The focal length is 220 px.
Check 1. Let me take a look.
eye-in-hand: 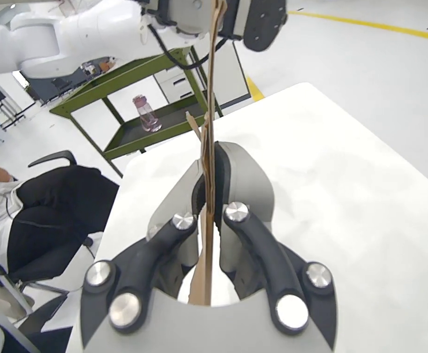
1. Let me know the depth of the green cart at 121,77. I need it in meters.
~0.880 m
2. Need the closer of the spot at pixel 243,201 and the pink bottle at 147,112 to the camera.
The spot at pixel 243,201
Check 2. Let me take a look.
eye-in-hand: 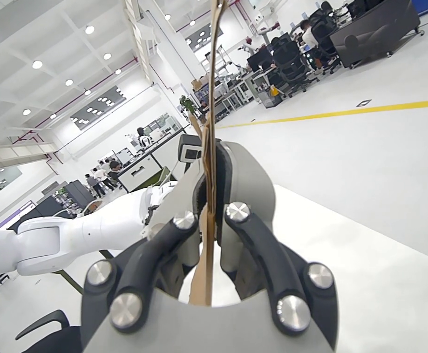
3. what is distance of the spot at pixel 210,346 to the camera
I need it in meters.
~0.055 m
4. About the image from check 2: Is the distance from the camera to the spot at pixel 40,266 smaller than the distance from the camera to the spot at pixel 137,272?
No
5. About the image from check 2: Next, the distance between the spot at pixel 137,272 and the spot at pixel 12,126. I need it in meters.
~7.897 m
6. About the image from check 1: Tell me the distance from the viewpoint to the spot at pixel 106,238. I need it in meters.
~0.506 m
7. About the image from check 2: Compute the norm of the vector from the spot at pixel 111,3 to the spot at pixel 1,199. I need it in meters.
~5.413 m
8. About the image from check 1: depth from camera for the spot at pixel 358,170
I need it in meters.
~0.337 m
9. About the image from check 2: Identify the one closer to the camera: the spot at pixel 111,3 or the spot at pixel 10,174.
The spot at pixel 111,3
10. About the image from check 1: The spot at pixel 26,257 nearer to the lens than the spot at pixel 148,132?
Yes
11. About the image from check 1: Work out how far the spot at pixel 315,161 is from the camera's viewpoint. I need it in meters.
~0.386 m
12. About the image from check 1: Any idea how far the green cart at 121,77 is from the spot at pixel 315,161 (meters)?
~0.836 m
